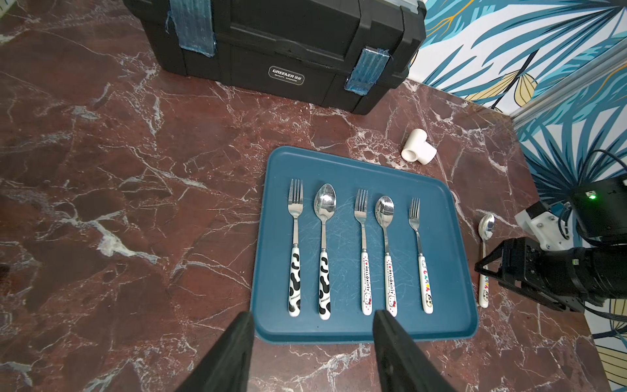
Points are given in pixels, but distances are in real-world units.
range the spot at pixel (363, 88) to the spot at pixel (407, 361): 39.0 cm
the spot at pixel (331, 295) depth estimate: 31.5 cm
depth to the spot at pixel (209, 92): 37.3 cm
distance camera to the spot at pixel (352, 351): 30.4 cm
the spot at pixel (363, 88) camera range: 38.2 cm
